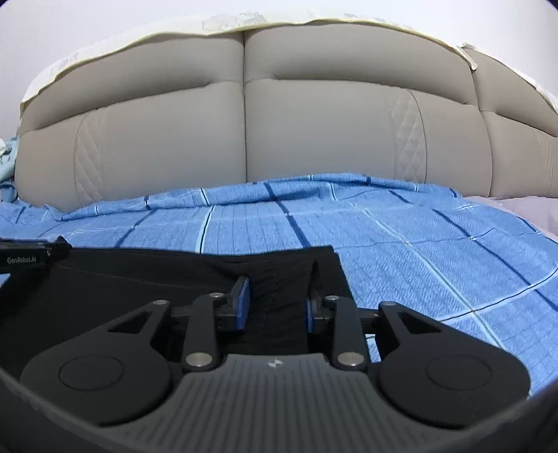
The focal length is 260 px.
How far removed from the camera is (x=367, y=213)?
30.6cm

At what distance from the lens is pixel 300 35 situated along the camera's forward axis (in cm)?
44.6

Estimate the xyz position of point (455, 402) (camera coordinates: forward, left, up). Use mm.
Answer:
(35, -37, -37)

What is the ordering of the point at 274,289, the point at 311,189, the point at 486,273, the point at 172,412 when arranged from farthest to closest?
1. the point at 311,189
2. the point at 486,273
3. the point at 274,289
4. the point at 172,412

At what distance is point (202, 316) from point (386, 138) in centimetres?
47.9

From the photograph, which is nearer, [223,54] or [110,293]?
[110,293]

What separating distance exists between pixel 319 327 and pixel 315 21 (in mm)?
611

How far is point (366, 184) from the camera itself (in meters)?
0.43

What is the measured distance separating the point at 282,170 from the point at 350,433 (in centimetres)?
45.4

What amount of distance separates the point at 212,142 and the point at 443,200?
1.374 feet

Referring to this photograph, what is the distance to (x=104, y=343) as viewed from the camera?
0.180ft

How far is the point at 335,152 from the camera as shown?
0.46 meters

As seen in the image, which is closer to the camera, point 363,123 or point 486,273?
point 486,273

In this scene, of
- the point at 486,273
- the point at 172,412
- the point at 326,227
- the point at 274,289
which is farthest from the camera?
the point at 326,227

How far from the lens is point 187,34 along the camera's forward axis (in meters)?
0.43

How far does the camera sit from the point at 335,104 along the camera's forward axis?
45.3cm

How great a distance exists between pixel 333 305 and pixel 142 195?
0.46 meters

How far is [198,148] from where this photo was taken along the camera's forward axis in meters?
0.45

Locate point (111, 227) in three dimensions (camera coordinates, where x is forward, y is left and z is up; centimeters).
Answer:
(30.7, 23.3, -0.1)

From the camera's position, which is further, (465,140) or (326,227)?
(465,140)

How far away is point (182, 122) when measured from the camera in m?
0.45

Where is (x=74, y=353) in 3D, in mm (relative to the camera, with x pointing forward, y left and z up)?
(47, 55, -34)

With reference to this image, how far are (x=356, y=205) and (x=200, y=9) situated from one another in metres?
0.60
